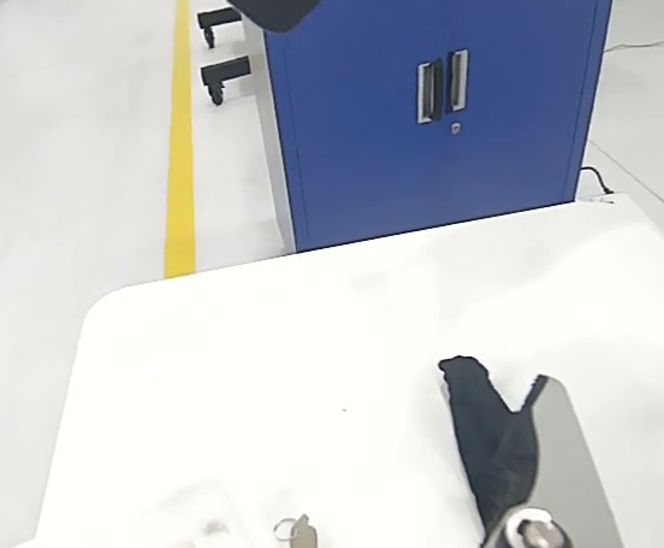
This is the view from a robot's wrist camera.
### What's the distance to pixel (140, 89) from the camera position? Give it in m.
3.0 m

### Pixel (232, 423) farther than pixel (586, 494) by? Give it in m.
0.4 m

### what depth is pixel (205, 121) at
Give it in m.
2.5 m

